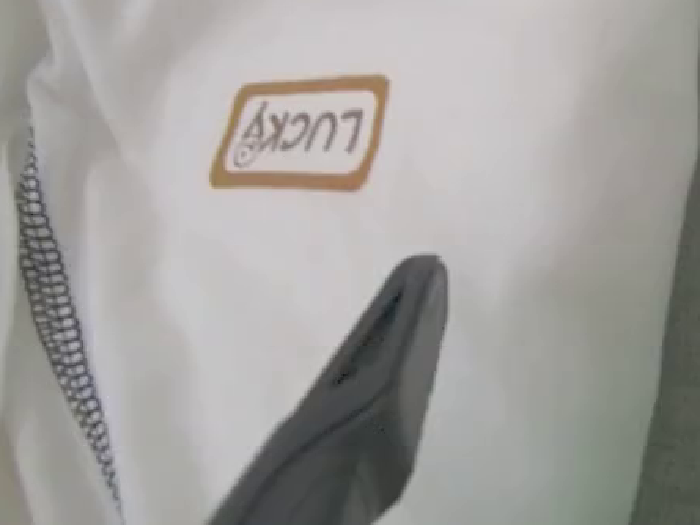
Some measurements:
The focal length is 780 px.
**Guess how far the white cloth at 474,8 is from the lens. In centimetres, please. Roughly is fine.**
14

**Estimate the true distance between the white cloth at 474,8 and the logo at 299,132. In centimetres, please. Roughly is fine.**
4

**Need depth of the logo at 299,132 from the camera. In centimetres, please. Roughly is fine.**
16

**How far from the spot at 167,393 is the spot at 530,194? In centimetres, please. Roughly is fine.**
8

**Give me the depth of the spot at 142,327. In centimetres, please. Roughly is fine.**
18

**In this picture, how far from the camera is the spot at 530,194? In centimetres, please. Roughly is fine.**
12

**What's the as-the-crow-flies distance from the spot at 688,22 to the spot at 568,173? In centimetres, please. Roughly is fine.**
4

